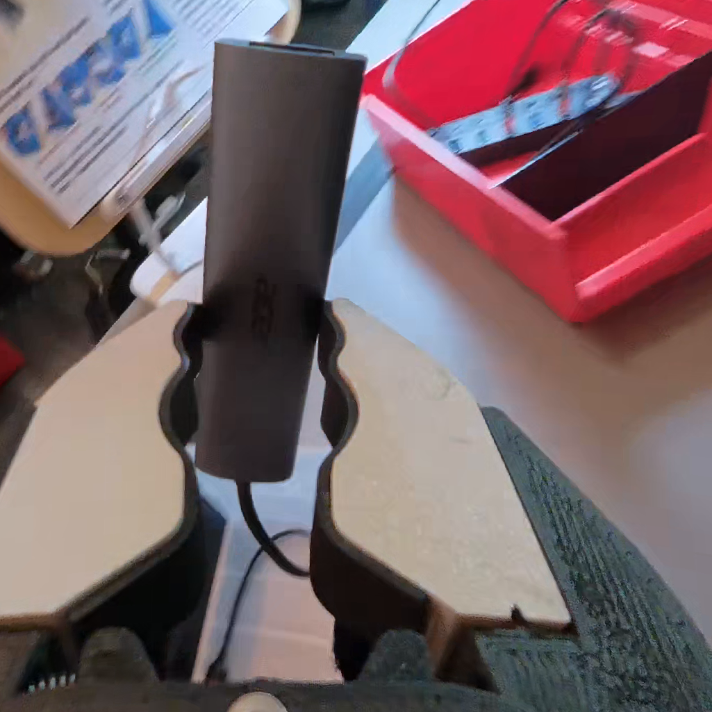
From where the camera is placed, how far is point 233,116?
10.6cm

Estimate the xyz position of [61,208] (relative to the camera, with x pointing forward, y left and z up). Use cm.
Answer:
(40.5, 23.4, 11.7)

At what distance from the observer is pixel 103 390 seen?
0.295 ft

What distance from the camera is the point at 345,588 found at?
73mm

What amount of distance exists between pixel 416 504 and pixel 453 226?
0.475m

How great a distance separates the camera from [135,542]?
0.220 feet

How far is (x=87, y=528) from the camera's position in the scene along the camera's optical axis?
0.068m

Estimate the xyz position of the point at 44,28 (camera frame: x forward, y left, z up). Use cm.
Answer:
(38.0, 23.5, 24.6)

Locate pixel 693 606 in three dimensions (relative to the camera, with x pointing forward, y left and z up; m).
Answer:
(0.337, -0.173, -0.132)

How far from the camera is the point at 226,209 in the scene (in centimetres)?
11.4

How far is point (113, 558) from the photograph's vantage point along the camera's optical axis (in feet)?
0.212

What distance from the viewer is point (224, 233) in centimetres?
11.7

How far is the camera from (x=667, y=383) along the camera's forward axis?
40.4 cm
